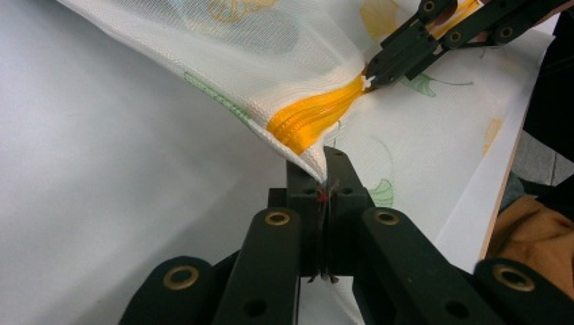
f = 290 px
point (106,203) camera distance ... 0.107m.
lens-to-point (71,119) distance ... 0.118m.
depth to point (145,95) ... 0.135m.
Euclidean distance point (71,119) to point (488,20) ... 0.199m.
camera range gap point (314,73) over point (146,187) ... 0.053m.
